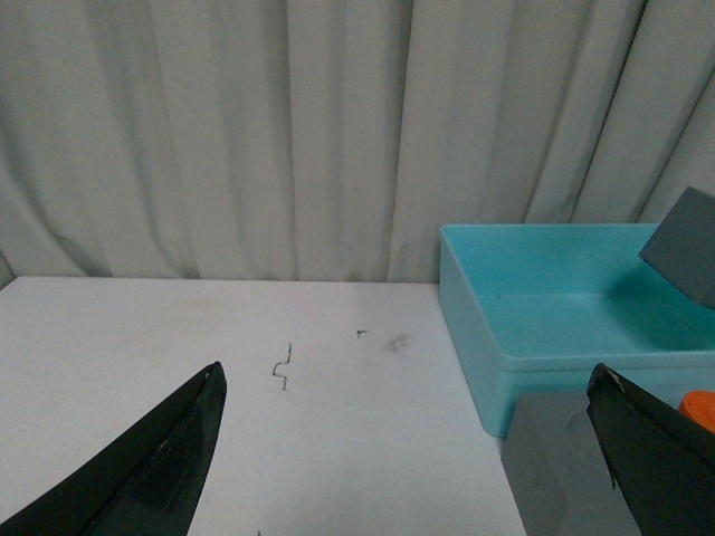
In the end effector's frame, what displacement reaches the round-recess cube near (547, 458)? A rough figure will do. 117 mm right / 181 mm down / 114 mm forward
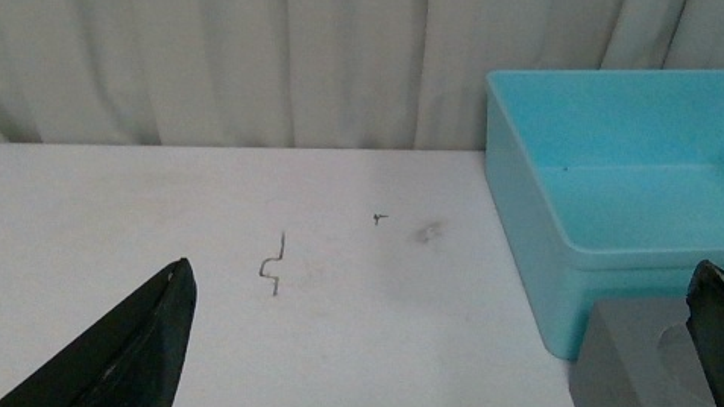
In the end effector's frame, what displacement reaches the gray cube near (641, 406)? A rough figure will do. 118 mm right / 182 mm down / 105 mm forward
